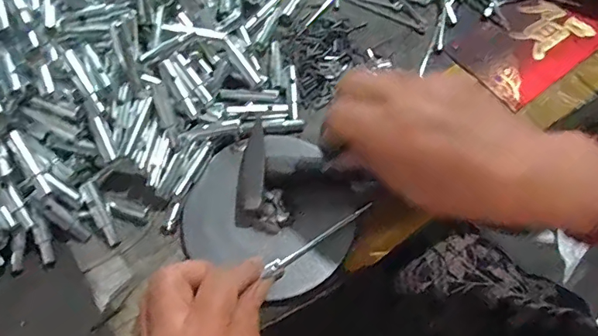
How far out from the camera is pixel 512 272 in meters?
0.445

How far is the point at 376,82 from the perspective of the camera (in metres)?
0.279

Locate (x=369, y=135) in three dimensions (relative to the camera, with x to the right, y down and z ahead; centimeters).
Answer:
(4.0, -1.9, 26.8)

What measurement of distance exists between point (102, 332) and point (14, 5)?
24.4cm

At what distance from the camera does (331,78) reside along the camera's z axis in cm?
40.3

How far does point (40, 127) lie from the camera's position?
35.0 centimetres

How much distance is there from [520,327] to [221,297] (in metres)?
0.282

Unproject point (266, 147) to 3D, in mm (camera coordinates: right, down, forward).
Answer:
(-26, -16, 368)

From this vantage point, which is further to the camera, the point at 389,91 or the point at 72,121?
the point at 72,121

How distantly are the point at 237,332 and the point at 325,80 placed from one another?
0.219 metres

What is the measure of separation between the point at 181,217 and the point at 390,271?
198 mm

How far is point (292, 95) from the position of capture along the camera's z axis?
0.398 meters

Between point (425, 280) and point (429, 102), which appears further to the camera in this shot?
point (425, 280)

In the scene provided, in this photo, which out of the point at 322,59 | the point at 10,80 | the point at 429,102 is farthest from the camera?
the point at 322,59

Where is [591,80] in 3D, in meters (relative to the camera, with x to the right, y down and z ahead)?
(0.248, -0.074, 0.401)

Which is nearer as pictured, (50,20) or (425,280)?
(50,20)

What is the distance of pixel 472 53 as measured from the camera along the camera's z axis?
0.420 metres

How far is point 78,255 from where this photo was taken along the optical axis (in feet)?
1.149

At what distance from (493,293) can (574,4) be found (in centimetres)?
27.7

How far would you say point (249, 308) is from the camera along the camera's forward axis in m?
0.301

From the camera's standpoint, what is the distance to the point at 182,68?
0.374 m

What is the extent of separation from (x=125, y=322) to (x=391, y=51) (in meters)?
0.307

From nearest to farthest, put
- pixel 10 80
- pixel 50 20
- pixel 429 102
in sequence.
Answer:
pixel 429 102 → pixel 10 80 → pixel 50 20
